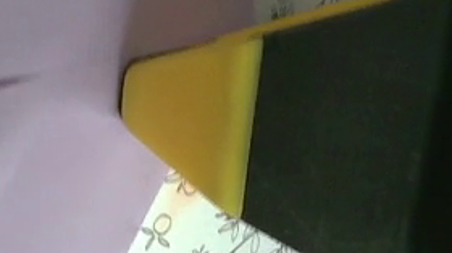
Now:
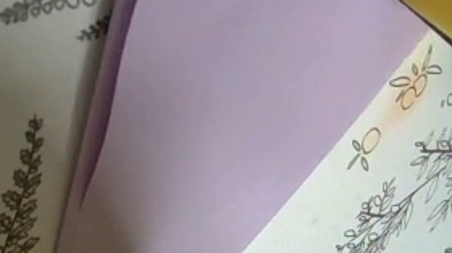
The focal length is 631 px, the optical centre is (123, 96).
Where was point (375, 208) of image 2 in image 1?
out of view
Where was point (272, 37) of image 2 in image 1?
[23, 183]
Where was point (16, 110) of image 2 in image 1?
out of view
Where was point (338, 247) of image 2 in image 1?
out of view
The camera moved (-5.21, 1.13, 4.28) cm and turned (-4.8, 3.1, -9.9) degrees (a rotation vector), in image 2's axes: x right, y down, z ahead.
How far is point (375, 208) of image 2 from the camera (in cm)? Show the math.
In image 1: out of view, so can't triangulate
Depth by eye ≈ 13.5 cm
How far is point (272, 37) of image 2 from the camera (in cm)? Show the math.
In image 1: (23, 183)
Lens distortion: small
With the camera's turn undone = (23, 183) rotated by (4.8, -3.1, 9.9) degrees = (-20, 109)
Disparity in x = -20 - 272 = -292 px
Pixels from centre = -20 - 123 = -143 px
Depth = (focal length · move right - pixels from centre · move ahead) / disparity = (631 · (-5.21) - (-143) · 4.28) / (-292) = (-3287.51 - (-612.04)) / (-292) = -2675.47 / (-292) = 9.2 cm
